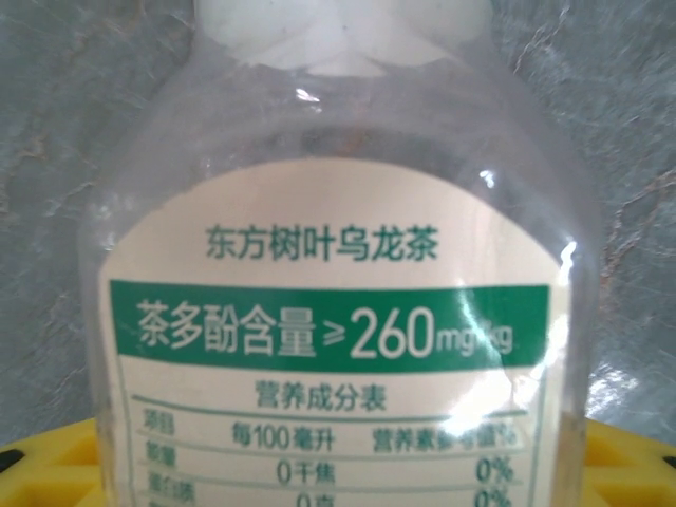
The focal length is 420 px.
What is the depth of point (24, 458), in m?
0.06
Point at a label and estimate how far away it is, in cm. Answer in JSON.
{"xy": [334, 333], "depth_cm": 5.1}
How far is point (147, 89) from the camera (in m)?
0.14
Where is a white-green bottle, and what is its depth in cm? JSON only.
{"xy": [339, 240], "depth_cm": 5.2}
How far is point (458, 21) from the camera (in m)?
0.14
